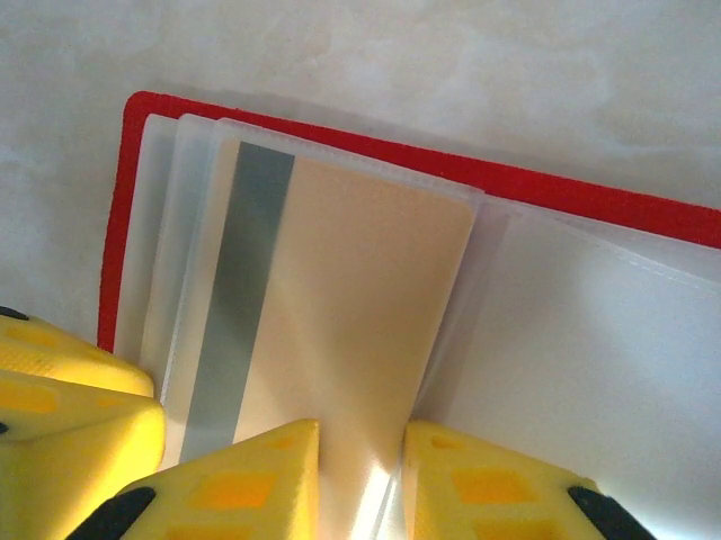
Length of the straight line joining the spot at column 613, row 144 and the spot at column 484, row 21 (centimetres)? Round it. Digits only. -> 3
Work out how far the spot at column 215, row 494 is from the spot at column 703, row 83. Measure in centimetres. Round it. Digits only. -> 10
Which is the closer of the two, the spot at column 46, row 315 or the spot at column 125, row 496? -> spot at column 125, row 496
